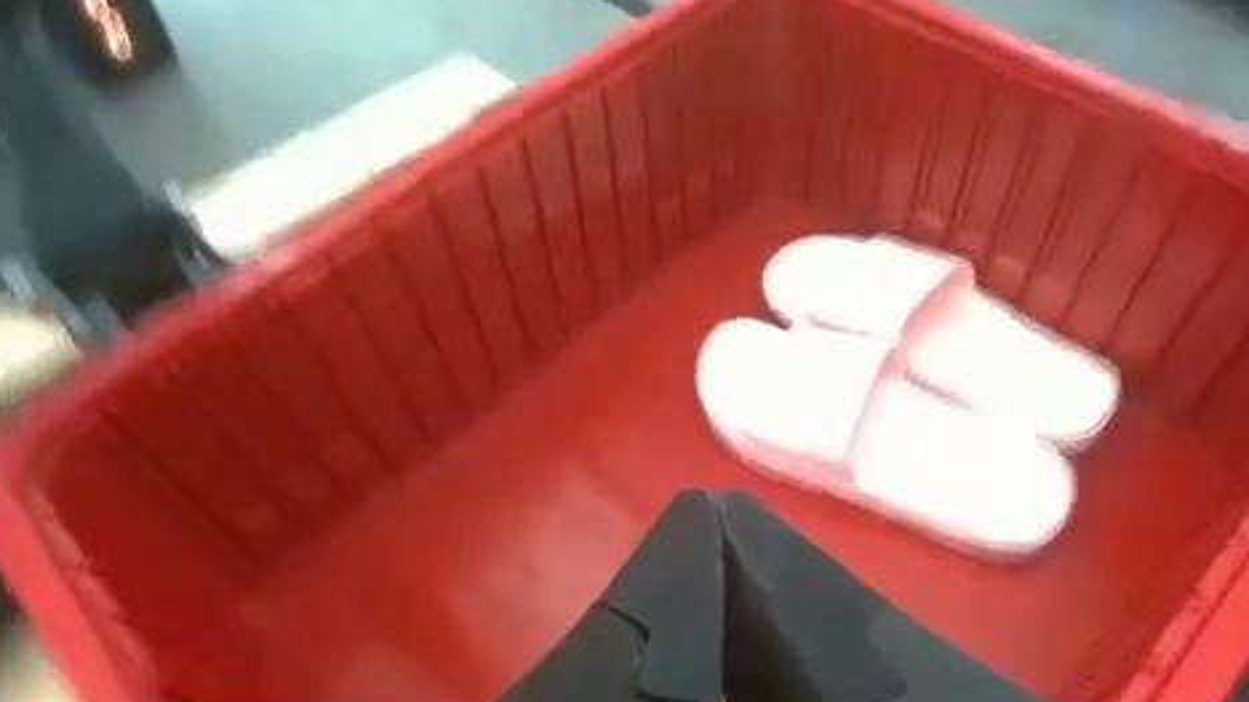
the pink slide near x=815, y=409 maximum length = 255 mm
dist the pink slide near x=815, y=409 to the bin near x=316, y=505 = 322 mm
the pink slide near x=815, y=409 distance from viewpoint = 565 mm
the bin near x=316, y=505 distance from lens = 544 mm
